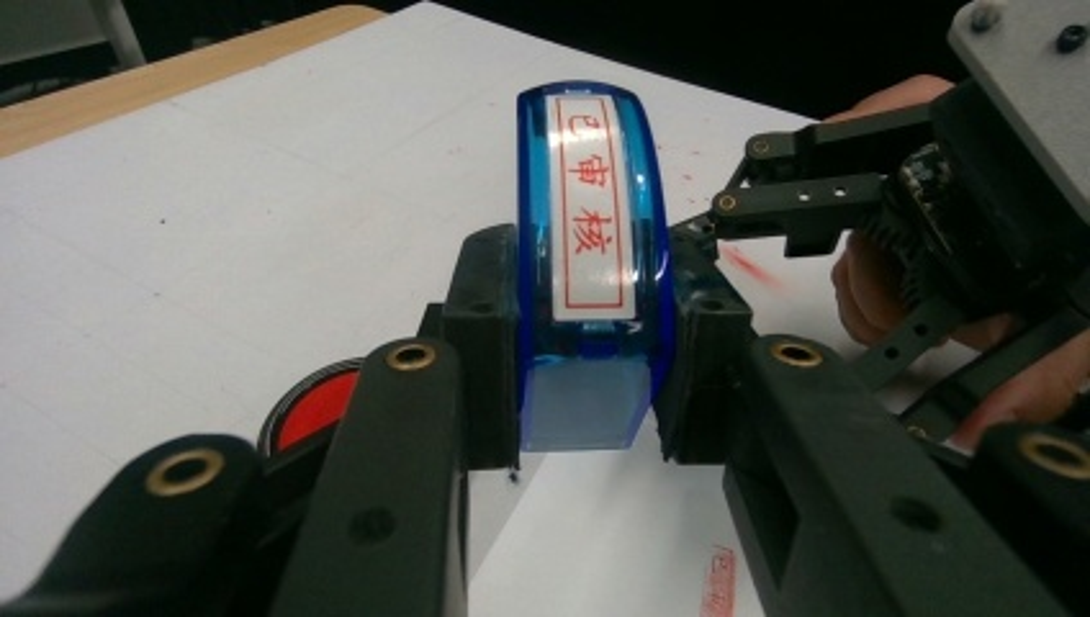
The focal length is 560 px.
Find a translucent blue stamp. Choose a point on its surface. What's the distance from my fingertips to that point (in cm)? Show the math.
Where the fingertips would meet: at (570, 284), depth: about 10.8 cm
Translucent blue stamp: at (595, 302), depth: about 8.9 cm
Forward = object depth - fingertip depth = 8.9 - 10.8 = -1.9 cm
Right of the fingertips: about 0.3 cm
Down from the fingertips: about 0.3 cm
Total distance = sqrt(forward^2 + right^2 + down^2) = sqrt((-1.9)^2 + 0.3^2 + 0.3^2) = 1.9 cm
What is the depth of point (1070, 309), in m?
0.14
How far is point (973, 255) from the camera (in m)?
0.15
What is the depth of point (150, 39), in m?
1.44
